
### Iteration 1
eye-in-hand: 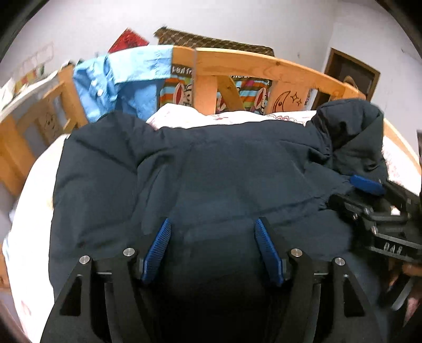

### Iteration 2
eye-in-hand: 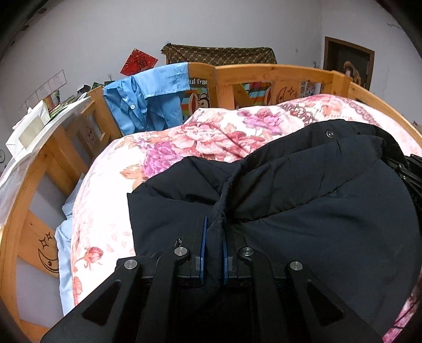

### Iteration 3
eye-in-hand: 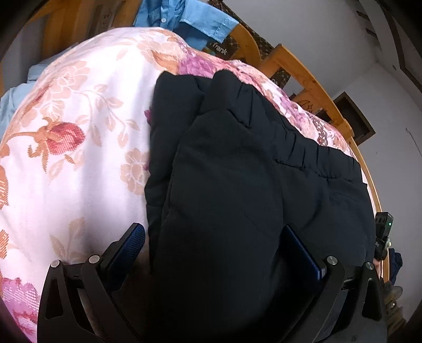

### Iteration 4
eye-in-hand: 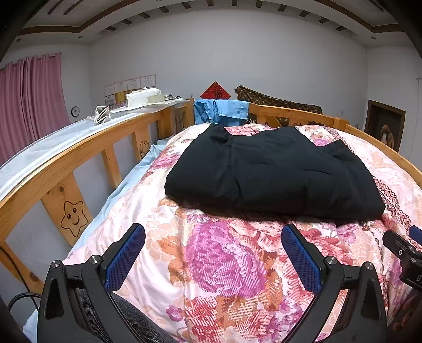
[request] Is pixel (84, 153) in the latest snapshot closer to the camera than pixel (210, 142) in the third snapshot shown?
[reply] no
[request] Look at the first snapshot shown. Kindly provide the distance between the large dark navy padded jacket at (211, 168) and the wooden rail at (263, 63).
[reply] 26.0cm
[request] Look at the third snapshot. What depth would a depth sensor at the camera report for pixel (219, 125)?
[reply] 10.4cm
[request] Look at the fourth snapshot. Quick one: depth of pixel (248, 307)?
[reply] 14.1cm
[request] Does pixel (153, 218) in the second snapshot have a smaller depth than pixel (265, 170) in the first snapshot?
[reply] no
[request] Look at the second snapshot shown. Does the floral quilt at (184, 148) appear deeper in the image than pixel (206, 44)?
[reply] no
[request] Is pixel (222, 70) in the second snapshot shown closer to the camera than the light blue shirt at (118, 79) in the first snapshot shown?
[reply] yes
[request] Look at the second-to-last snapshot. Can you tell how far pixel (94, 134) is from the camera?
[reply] 7.7cm
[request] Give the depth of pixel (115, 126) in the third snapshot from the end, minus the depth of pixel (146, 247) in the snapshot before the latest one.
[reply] 60.1cm
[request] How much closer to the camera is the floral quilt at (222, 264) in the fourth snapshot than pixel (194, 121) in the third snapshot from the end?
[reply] 18.6cm
